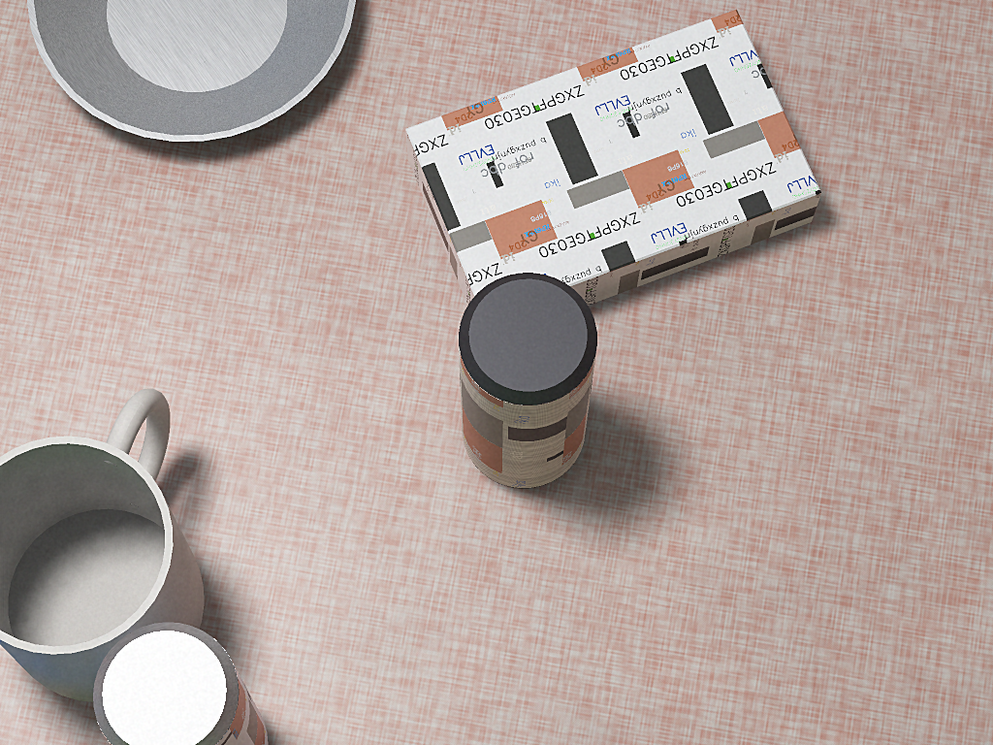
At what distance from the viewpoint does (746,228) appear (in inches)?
41.89

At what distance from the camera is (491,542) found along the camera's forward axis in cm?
104.9

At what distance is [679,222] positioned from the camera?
1053mm

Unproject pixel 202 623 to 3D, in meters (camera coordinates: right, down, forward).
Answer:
(-0.124, 0.106, 1.039)

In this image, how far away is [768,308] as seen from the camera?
108.1 centimetres

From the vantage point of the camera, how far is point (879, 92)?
1.11 metres

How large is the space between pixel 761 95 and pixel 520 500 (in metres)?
0.20

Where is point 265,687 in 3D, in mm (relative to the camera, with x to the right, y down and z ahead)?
(-97, 132, 1031)

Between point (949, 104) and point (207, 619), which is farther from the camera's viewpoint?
point (949, 104)

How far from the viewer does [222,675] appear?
2.942 ft

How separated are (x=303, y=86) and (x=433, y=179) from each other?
7.8 cm

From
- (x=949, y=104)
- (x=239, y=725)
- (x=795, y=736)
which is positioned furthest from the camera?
(x=949, y=104)

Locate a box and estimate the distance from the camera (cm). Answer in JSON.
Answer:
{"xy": [617, 167], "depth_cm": 106.1}

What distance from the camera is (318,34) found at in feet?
3.62

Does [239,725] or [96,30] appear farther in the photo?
[96,30]

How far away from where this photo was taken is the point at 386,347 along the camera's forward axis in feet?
3.53

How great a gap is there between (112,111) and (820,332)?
32.6 centimetres

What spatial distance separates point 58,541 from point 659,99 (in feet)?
1.05
